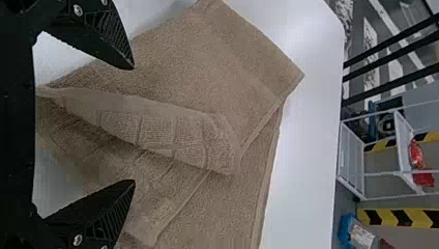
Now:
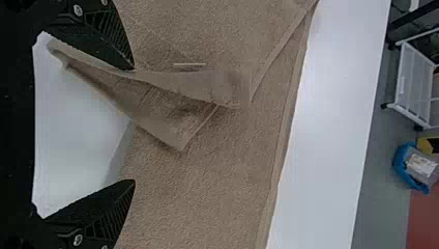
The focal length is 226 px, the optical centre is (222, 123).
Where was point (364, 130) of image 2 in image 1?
[329, 213]
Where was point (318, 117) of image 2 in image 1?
[289, 200]
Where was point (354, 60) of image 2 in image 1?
[317, 145]
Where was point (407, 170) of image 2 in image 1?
[351, 241]
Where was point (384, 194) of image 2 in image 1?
out of view
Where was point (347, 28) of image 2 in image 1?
[311, 116]
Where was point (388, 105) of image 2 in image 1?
hidden
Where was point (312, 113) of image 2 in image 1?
[284, 196]
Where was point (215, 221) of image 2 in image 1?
out of view
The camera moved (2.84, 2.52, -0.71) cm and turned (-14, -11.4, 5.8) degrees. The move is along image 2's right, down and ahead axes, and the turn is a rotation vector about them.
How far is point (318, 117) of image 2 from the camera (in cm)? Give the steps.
Match in image 1: (289, 200)
Lens distortion: small
Corrected for the turn = (289, 200) rotated by (14, 11.4, -5.8) degrees = (342, 136)
Disparity in x = 342 - 318 = 24 px
Pixels from centre = 342 - 222 = 120 px
Depth = (focal length × move right - pixels from centre × move ahead) / disparity = (226 × 2.84 - 120 × (-0.71)) / 24 = (641.84 - (-85.2)) / 24 = 727.04 / 24 = 30.3 cm
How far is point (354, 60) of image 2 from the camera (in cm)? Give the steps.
Match in image 1: (317, 145)
Lens distortion: small
Corrected for the turn = (317, 145) rotated by (14, 11.4, -5.8) degrees = (376, 75)
Disparity in x = 376 - 354 = 22 px
Pixels from centre = 376 - 222 = 154 px
Depth = (focal length × move right - pixels from centre × move ahead) / disparity = (226 × 2.84 - 154 × (-0.71)) / 22 = (641.84 - (-109.34)) / 22 = 751.18 / 22 = 34.1 cm
